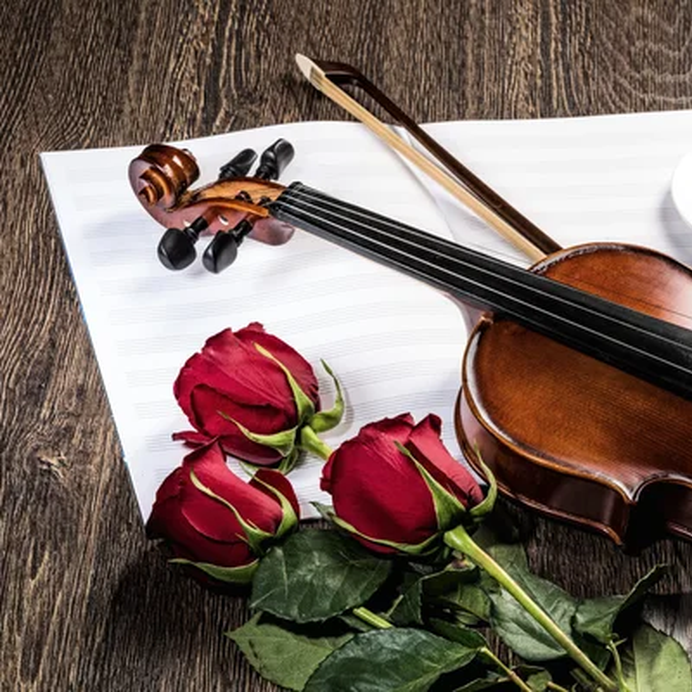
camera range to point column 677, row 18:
47 inches
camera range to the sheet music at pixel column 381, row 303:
39 inches
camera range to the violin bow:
41 inches
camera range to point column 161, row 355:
37 inches
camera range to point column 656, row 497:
34 inches
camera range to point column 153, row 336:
38 inches
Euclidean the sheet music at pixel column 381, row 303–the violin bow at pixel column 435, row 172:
4 inches
